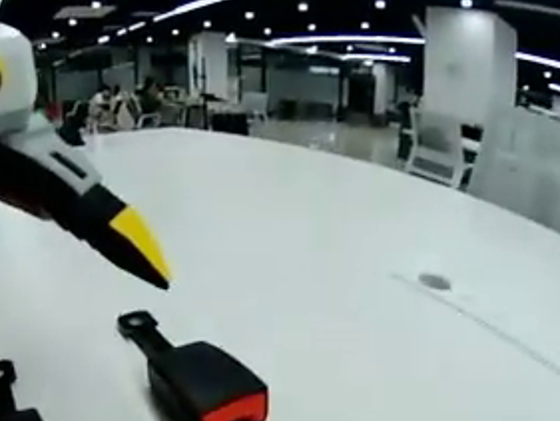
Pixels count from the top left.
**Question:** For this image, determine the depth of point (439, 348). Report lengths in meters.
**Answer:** 0.327

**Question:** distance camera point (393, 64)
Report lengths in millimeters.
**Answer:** 5943

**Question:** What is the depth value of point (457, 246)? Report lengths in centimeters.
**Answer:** 58.9

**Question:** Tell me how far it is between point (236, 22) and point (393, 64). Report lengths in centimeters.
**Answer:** 240.5

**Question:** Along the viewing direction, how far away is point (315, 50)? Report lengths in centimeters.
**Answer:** 638.8

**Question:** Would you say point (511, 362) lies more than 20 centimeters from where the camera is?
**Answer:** yep

